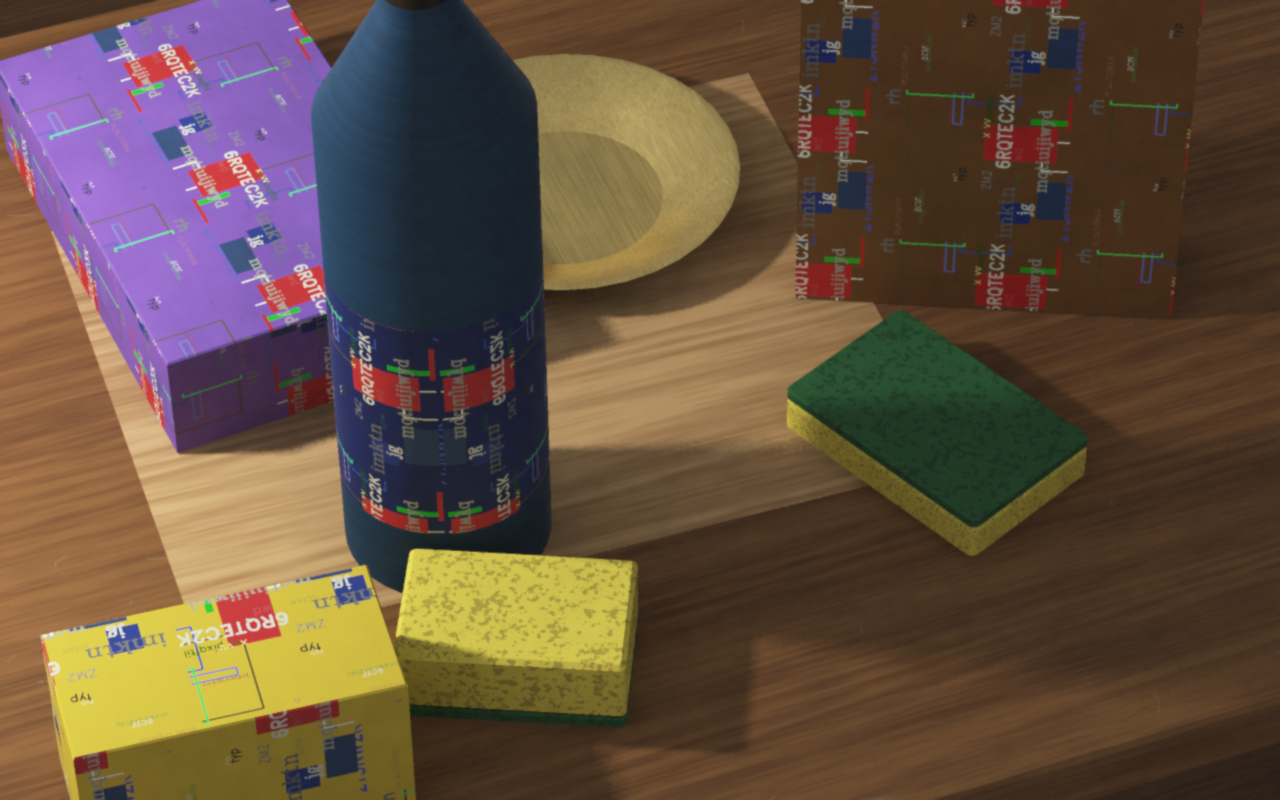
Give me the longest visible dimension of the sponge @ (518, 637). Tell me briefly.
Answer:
Roughly 0.10 meters at its longest.
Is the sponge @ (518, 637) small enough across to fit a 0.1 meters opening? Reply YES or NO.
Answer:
YES
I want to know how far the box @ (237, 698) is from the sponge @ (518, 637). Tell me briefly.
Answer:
Estimated: 0.13 meters.
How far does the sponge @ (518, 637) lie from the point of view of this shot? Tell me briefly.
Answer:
About 1.78 meters.
